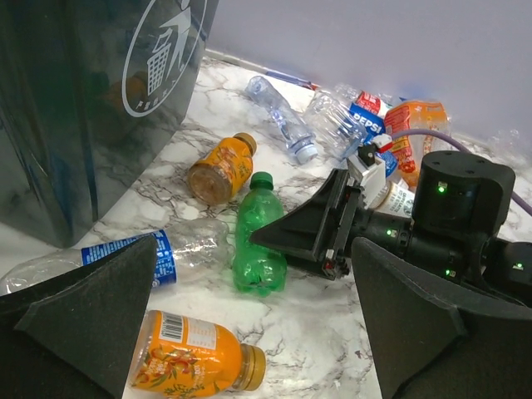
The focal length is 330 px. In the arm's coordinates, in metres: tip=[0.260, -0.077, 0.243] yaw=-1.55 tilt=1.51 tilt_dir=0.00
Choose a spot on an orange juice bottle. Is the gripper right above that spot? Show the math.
Orange juice bottle: at (187, 357)
Where the gripper would land: (194, 335)
Offset right in the image ≈ -0.003 m
Offset up in the image ≈ -0.017 m
Image right, in the arm's axes = (cos(yaw), sin(yaw)) = (cos(-1.55), sin(-1.55)) = (0.021, -1.000)
Image up, in the arm's axes = (-sin(yaw), cos(yaw)) = (1.000, 0.021)
Move = offset right × image right + offset up × image up = -0.003 × (0.021, -1.000) + (-0.017) × (1.000, 0.021) = (-0.017, 0.003) m
Target = tip + move = (0.260, -0.077) + (-0.017, 0.003) = (0.243, -0.074) m
Length of the move = √((-0.017)² + 0.003²) = 0.017 m
Lined up (within 0.02 m)? 0.017 < 0.02, so yes
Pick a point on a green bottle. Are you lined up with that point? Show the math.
Green bottle: at (259, 266)
Where the gripper would land: (194, 335)
Offset right in the image ≈ 0.061 m
Offset up in the image ≈ 0.079 m
Image right, in the arm's axes = (cos(yaw), sin(yaw)) = (cos(-1.55), sin(-1.55)) = (0.021, -1.000)
Image up, in the arm's axes = (-sin(yaw), cos(yaw)) = (1.000, 0.021)
Move = offset right × image right + offset up × image up = 0.061 × (0.021, -1.000) + 0.079 × (1.000, 0.021) = (0.080, -0.059) m
Target = tip + move = (0.260, -0.077) + (0.080, -0.059) = (0.340, -0.136) m
Length of the move = √(0.080² + (-0.059)²) = 0.099 m
Lined up (within 0.02 m)? 0.099 ≥ 0.02, so no
